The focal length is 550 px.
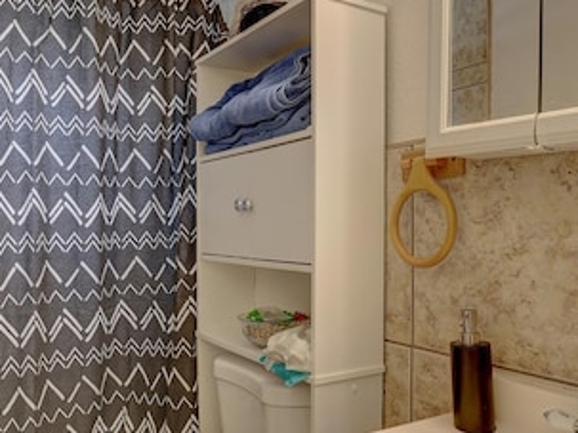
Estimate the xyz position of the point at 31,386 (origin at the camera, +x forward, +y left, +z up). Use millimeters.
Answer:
(1587, 763, -503)

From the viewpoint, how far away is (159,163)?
1.79 meters

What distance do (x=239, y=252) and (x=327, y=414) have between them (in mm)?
481

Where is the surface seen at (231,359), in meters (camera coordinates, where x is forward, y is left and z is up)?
(1.55, 0.17, -0.41)

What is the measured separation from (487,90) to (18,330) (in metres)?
1.41

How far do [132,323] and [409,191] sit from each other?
1052 millimetres

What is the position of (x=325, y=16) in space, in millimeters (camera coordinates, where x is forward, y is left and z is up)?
(1155, -73, 415)

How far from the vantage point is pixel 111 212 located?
68.0 inches

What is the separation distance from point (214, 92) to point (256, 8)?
360 millimetres

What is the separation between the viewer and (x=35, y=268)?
1.61m

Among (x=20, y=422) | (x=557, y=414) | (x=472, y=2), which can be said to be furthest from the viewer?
(x=20, y=422)

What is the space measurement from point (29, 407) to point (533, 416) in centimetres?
137

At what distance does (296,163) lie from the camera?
1193mm

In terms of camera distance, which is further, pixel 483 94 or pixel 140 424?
pixel 140 424

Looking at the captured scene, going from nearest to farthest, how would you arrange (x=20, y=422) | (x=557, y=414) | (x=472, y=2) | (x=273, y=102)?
(x=557, y=414) → (x=472, y=2) → (x=273, y=102) → (x=20, y=422)

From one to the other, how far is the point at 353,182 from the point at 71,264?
97 cm

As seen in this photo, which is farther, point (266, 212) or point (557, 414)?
point (266, 212)

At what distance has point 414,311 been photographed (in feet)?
3.77

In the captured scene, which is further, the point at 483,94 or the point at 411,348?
the point at 411,348

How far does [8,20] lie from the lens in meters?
1.60

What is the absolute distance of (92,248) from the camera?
1.69 metres

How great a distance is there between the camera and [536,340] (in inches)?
36.9

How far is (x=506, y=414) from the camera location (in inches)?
37.7
